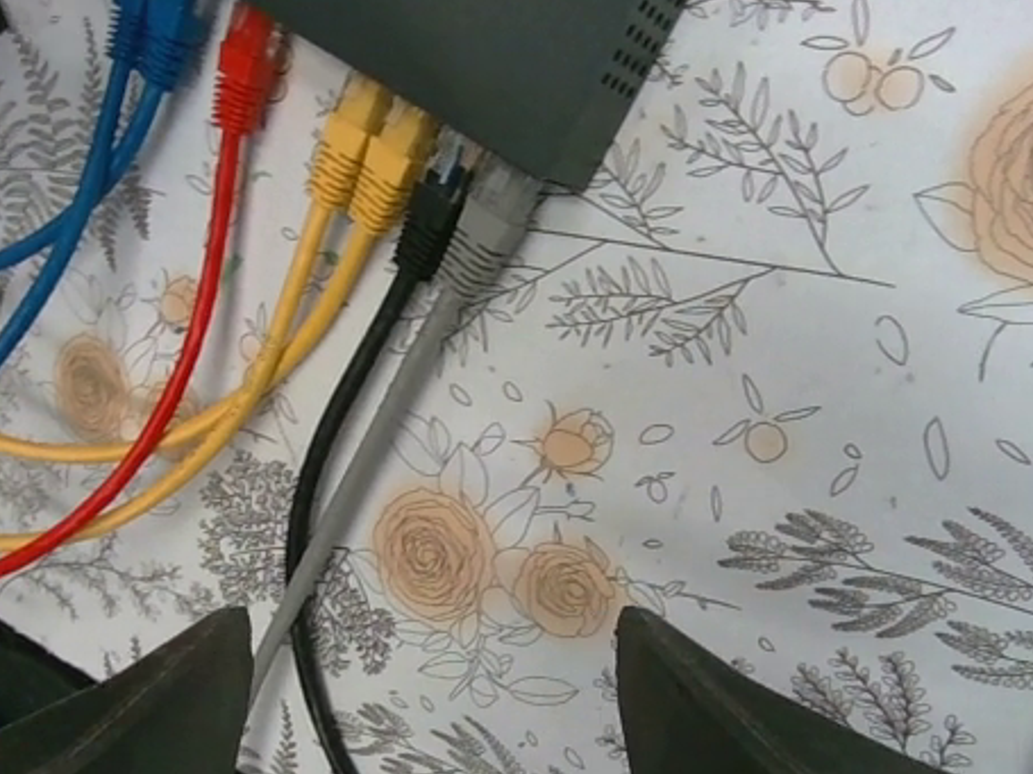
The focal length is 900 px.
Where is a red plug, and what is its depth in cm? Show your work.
Location: (253, 41)
Endpoints: (218, 65), (278, 75)
Apparent size = sqrt((278 - 218)^2 + (75 - 65)^2) = 61 px
Physical size: about 1.6 cm
Depth = focal length * physical size / apparent size = 900 * 1.6 / 61 = 23.6 cm
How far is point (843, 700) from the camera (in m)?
0.206
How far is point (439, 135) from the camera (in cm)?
21.3
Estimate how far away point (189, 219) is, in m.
0.277
